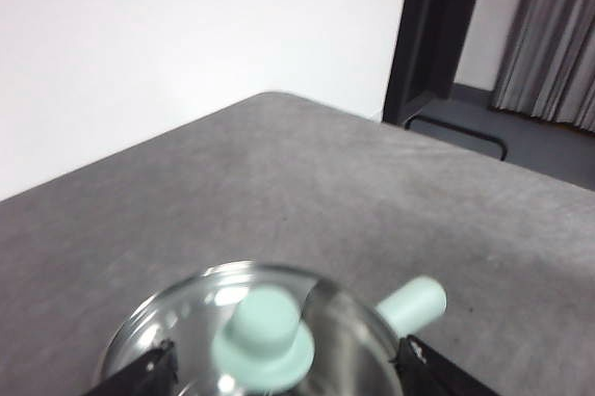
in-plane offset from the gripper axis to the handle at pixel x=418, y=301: Right 3.5 in, down 3.4 in.
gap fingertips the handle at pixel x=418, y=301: 9.0 in.
